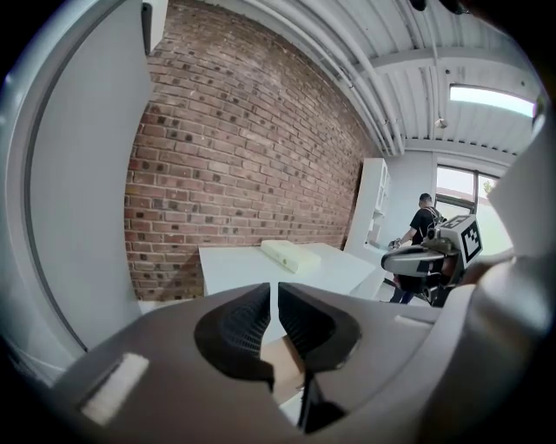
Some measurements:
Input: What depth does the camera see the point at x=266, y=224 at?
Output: In camera coordinates, the point at x=266, y=224 has a depth of 92.5 cm.
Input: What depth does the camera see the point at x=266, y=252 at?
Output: In camera coordinates, the point at x=266, y=252 has a depth of 81.8 cm.
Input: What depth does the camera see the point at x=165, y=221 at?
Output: In camera coordinates, the point at x=165, y=221 has a depth of 55.8 cm.
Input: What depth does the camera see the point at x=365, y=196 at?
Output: In camera coordinates, the point at x=365, y=196 has a depth of 150.3 cm.
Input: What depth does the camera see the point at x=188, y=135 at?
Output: In camera coordinates, the point at x=188, y=135 has a depth of 52.0 cm.
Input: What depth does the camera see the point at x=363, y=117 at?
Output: In camera coordinates, the point at x=363, y=117 has a depth of 142.0 cm.
